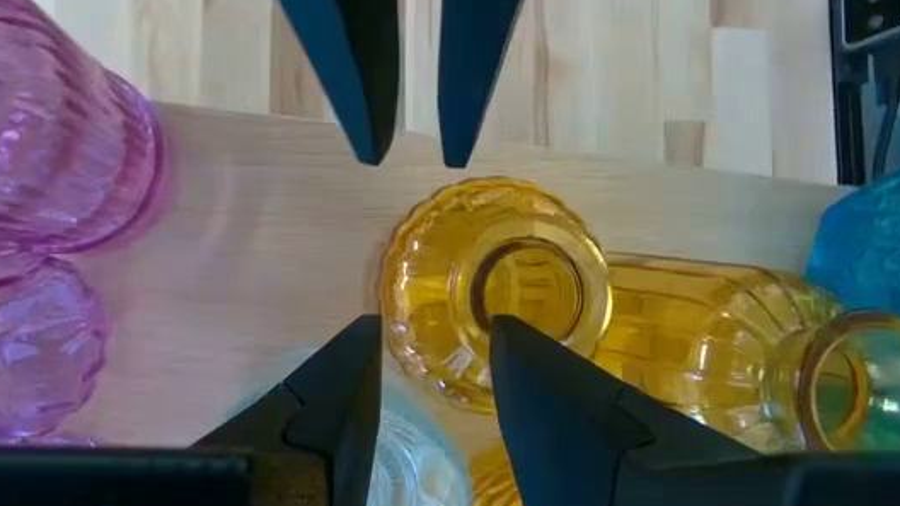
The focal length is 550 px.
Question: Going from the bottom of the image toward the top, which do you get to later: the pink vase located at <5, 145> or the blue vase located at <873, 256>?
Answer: the pink vase

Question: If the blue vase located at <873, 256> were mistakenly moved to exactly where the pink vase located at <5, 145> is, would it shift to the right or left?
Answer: left

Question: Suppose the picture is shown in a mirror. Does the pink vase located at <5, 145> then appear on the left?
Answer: no

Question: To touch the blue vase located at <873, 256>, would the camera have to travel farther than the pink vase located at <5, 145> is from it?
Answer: yes

